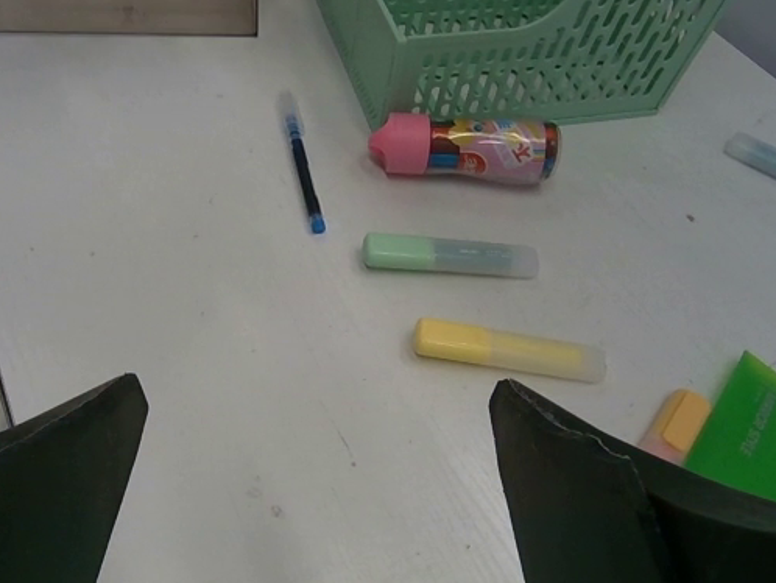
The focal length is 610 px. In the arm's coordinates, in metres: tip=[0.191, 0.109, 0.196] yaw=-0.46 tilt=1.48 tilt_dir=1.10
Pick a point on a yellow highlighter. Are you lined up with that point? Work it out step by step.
Yellow highlighter: pixel (440, 340)
Going straight down, the gripper lands at: (285, 567)
Gap right in the picture ≈ 0.082 m
Gap up in the picture ≈ 0.125 m
Picture right, in the arm's axes = (cos(yaw), sin(yaw)) = (cos(-0.46), sin(-0.46)) = (0.896, -0.444)
Picture up, in the arm's axes = (-sin(yaw), cos(yaw)) = (0.444, 0.896)
Move = gap right × picture right + gap up × picture up = 0.082 × (0.896, -0.444) + 0.125 × (0.444, 0.896) = (0.129, 0.076) m
New position = tip + move = (0.191, 0.109) + (0.129, 0.076) = (0.320, 0.185) m
Length of the move = √(0.129² + 0.076²) = 0.150 m
Lined up (within 0.02 m)? 0.150 ≥ 0.02, so no
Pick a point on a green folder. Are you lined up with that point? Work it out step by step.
Green folder: pixel (768, 441)
Going straight down, the gripper lands at: (285, 567)
Gap right in the picture ≈ 0.277 m
Gap up in the picture ≈ 0.075 m
Picture right, in the arm's axes = (cos(yaw), sin(yaw)) = (cos(-0.46), sin(-0.46)) = (0.896, -0.444)
Picture up, in the arm's axes = (-sin(yaw), cos(yaw)) = (0.444, 0.896)
Move = gap right × picture right + gap up × picture up = 0.277 × (0.896, -0.444) + 0.075 × (0.444, 0.896) = (0.281, -0.056) m
New position = tip + move = (0.191, 0.109) + (0.281, -0.056) = (0.472, 0.053) m
Length of the move = √(0.281² + (-0.056)²) = 0.287 m
Lined up (within 0.02 m)? 0.287 ≥ 0.02, so no
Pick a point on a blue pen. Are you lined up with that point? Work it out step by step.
Blue pen: pixel (295, 127)
Going straight down, the gripper lands at: (285, 567)
Gap right in the picture ≈ -0.012 m
Gap up in the picture ≈ 0.317 m
Picture right, in the arm's axes = (cos(yaw), sin(yaw)) = (cos(-0.46), sin(-0.46)) = (0.896, -0.444)
Picture up, in the arm's axes = (-sin(yaw), cos(yaw)) = (0.444, 0.896)
Move = gap right × picture right + gap up × picture up = -0.012 × (0.896, -0.444) + 0.317 × (0.444, 0.896) = (0.130, 0.289) m
New position = tip + move = (0.191, 0.109) + (0.130, 0.289) = (0.321, 0.398) m
Length of the move = √(0.130² + 0.289²) = 0.317 m
Lined up (within 0.02 m)? 0.317 ≥ 0.02, so no
